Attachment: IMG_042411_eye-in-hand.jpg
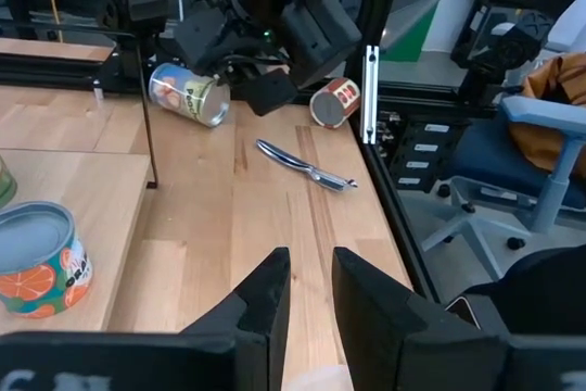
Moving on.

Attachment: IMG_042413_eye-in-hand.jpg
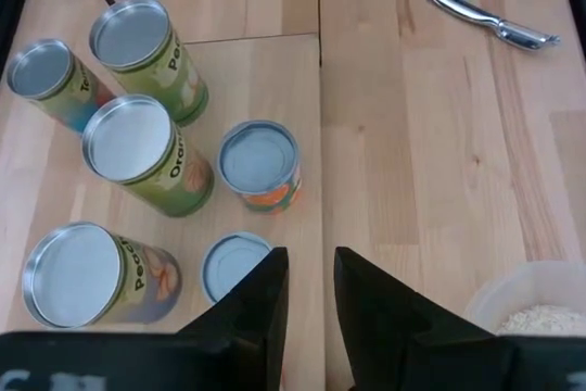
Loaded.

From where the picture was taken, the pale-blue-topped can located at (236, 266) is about 29 cm away.
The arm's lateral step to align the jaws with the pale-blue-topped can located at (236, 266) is 4 cm to the left.
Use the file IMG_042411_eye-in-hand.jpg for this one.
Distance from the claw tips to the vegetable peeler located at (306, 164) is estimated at 38 cm.
